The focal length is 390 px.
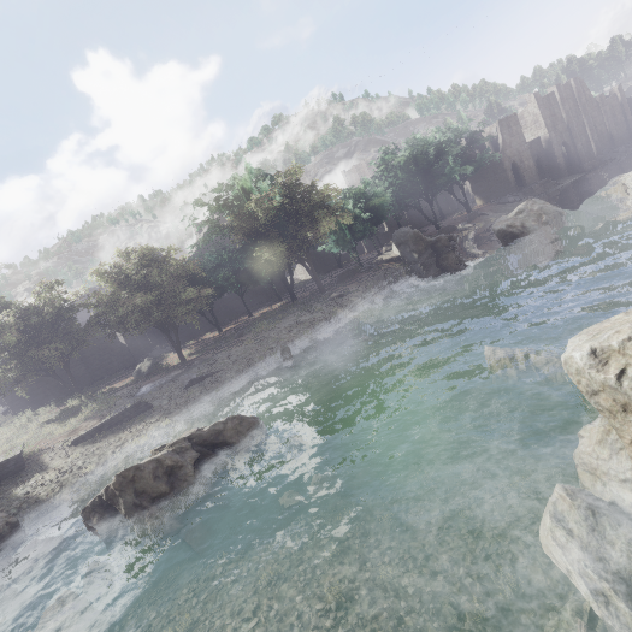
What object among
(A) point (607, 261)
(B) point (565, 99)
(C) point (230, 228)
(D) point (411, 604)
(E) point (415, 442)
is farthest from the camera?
(B) point (565, 99)

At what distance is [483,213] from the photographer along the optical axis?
48.1 meters

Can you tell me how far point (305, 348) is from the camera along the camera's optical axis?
899 inches

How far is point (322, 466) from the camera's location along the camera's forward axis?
11600 millimetres

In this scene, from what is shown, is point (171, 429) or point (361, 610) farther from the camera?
point (171, 429)

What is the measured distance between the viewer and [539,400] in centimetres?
1127

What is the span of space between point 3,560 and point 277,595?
33.2 feet

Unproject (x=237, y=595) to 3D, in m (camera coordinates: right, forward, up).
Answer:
(-1.70, 8.45, -5.96)

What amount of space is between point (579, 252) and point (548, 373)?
16.7 metres

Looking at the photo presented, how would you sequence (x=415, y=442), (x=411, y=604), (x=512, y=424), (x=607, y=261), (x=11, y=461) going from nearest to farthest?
1. (x=411, y=604)
2. (x=512, y=424)
3. (x=415, y=442)
4. (x=11, y=461)
5. (x=607, y=261)

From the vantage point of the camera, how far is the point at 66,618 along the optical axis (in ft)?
30.8

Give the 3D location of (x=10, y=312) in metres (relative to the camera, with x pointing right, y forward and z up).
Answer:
(-18.94, 22.91, 0.24)

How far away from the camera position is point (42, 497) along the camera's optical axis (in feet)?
49.5

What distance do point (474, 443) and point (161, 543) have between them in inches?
369

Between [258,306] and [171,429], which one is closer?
[171,429]

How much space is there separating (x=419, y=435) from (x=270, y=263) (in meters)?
26.2

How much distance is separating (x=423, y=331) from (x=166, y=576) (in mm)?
15477

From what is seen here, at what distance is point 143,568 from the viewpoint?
35.4 feet

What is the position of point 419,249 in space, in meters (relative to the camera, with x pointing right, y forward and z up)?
(9.44, 35.71, 6.15)

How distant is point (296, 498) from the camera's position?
1090cm

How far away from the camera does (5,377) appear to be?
23829 mm

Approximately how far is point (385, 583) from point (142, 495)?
284 inches

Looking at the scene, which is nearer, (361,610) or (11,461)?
(361,610)
